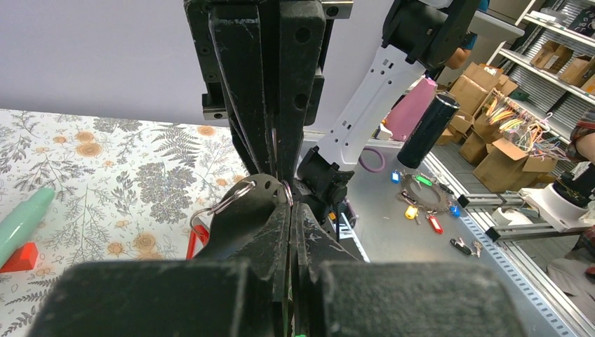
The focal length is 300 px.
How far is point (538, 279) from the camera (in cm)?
67.0
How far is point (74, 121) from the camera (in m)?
0.600
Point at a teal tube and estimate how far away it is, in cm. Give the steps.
Pixel: (19, 224)
Endpoints: (10, 212), (31, 233)
Span in pixels = √((31 − 10)² + (233 − 212)²) = 30 px
Real span ≈ 3.7 cm
Depth = focal length × real span / span in pixels = 300 × 3.7 / 30 = 37.0 cm
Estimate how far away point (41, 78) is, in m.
0.580
